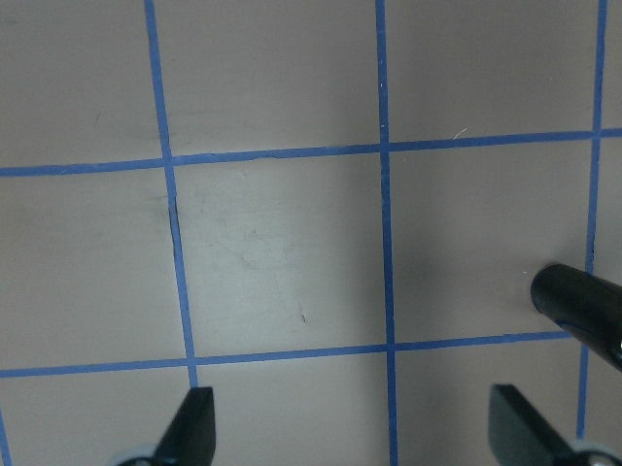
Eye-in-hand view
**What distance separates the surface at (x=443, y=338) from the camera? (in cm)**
Around 54.4 cm

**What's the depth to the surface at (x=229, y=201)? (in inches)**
Around 19.9 in

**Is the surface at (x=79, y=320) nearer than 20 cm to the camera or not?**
No

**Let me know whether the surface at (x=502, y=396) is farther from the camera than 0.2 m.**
No

